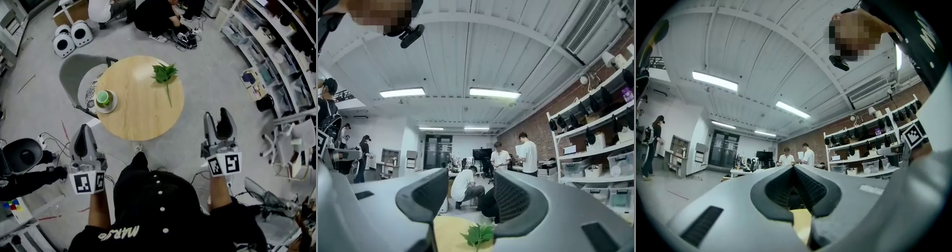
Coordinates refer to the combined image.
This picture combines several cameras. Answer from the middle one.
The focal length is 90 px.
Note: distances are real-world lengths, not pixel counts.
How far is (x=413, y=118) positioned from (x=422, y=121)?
1.681 feet

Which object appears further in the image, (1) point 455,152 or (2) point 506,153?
(1) point 455,152

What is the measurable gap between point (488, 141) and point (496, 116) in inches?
93.60

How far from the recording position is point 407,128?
354.3 centimetres

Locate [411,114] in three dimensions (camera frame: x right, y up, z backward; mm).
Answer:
(-2824, 520, -3483)

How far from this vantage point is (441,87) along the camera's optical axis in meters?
2.24

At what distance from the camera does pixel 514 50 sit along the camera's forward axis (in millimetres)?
1368

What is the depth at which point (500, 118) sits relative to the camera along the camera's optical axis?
4390 millimetres

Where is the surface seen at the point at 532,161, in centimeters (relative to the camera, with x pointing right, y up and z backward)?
(124.2, -77.6, -178.8)

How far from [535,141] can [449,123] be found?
12.740 feet

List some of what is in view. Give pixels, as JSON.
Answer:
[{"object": "sprig", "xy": [478, 234]}]

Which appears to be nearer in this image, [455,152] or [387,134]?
[387,134]

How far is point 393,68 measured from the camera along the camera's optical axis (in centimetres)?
139.1

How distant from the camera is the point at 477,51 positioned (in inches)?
55.36

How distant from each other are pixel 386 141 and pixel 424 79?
3317 millimetres

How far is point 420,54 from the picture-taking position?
1292 millimetres

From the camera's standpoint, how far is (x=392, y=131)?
3.12m

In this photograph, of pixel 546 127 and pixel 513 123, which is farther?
pixel 513 123
